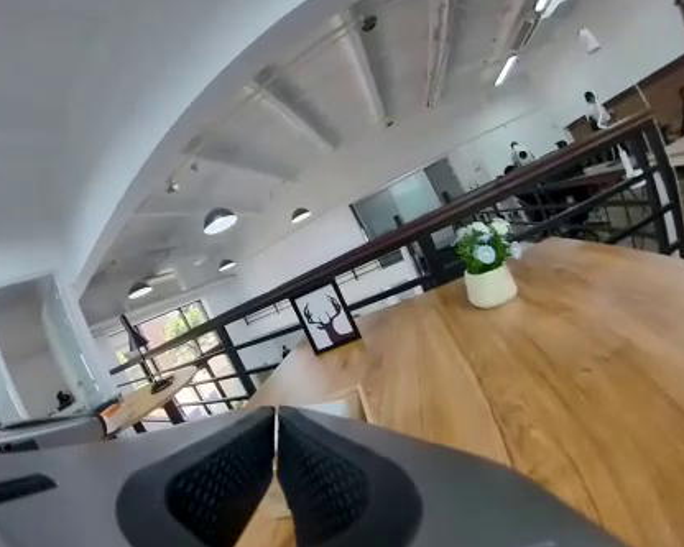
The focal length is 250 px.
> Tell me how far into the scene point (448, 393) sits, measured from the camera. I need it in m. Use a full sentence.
The camera is separated from point (448, 393) by 0.4 m.
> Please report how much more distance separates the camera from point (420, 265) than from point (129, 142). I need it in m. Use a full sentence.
Along the optical axis, point (420, 265) is offset behind point (129, 142) by 4.1 m.
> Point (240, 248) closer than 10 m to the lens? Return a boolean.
true
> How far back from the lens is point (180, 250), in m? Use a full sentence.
The camera's distance to point (180, 250) comes out to 5.5 m.
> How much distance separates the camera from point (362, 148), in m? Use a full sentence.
The range from the camera to point (362, 148) is 5.8 m.
